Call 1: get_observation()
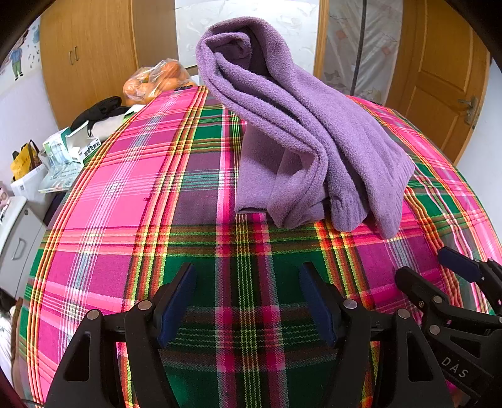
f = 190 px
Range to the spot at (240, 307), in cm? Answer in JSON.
{"estimate_cm": 10.9}
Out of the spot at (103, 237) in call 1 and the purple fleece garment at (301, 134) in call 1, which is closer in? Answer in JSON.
{"estimate": "purple fleece garment at (301, 134) in call 1"}
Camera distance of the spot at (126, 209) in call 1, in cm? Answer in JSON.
{"estimate_cm": 15.8}
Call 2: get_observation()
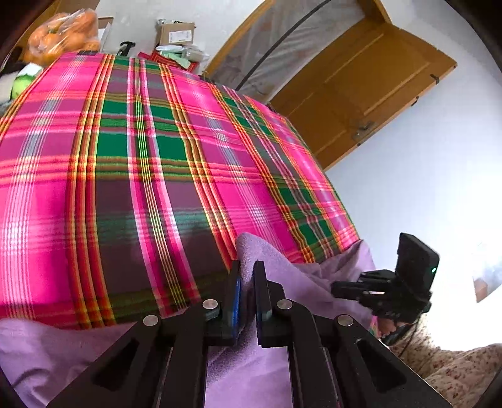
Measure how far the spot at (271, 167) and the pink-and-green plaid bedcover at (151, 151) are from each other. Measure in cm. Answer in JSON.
{"estimate_cm": 21.9}
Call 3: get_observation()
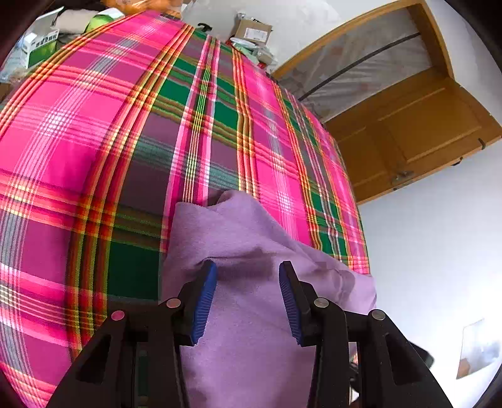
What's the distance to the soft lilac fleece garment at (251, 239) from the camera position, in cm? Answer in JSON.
{"estimate_cm": 15.1}
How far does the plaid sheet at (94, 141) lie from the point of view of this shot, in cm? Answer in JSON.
{"estimate_cm": 11.0}
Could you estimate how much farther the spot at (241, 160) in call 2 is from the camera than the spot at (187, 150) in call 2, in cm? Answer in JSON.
{"estimate_cm": 6.7}
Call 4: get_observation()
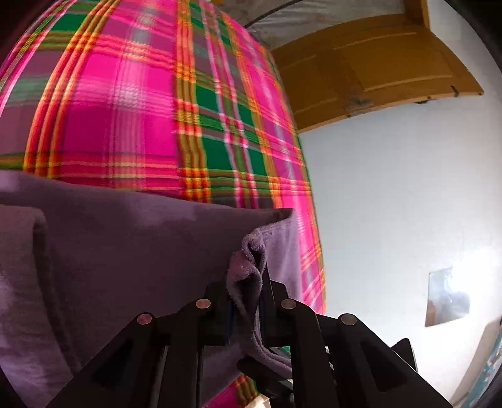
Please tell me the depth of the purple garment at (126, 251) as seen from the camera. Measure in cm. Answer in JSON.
{"estimate_cm": 9.9}
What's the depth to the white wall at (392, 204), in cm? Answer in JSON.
{"estimate_cm": 96.4}
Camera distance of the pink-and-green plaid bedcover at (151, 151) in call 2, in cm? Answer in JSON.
{"estimate_cm": 19.4}
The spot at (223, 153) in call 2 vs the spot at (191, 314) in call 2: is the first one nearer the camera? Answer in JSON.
{"estimate": false}
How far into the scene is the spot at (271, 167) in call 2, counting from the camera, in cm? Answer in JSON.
{"estimate_cm": 34.9}
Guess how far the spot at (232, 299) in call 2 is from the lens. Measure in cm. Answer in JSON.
{"estimate_cm": 8.1}
